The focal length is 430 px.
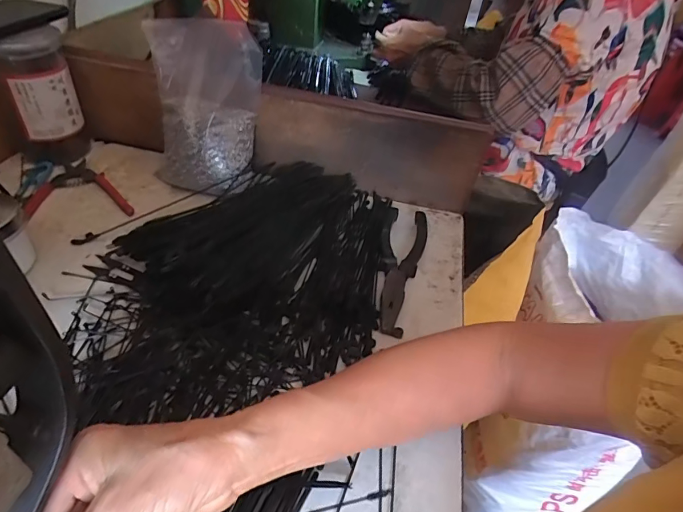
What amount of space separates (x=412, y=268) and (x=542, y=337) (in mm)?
183

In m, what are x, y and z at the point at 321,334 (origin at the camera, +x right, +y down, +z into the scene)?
(-0.018, 0.072, 0.397)

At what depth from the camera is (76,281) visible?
420 mm

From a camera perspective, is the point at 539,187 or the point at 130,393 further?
the point at 539,187

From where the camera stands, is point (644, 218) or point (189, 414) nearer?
point (189, 414)

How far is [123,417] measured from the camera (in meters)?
0.317

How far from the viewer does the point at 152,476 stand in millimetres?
205

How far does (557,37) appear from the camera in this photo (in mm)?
647

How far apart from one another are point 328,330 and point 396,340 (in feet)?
0.212

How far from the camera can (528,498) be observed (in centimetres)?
81.4

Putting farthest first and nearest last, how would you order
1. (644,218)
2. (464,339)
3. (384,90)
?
(644,218), (384,90), (464,339)

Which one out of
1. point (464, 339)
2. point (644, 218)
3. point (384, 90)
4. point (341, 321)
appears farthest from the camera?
point (644, 218)

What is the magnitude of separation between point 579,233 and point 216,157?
27.04 inches

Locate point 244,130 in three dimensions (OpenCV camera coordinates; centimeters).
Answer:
(-11.9, -15.3, 52.9)

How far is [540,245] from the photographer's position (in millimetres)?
769

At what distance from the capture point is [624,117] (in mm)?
782

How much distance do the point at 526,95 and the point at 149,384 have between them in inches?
26.49

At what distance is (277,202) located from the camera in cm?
50.6

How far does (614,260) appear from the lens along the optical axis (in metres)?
0.816

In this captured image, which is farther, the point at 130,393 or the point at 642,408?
the point at 130,393

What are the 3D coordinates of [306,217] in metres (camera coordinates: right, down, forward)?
(-0.041, -0.044, 0.498)

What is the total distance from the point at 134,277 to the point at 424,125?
365 millimetres

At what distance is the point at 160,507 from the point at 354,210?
0.391 m
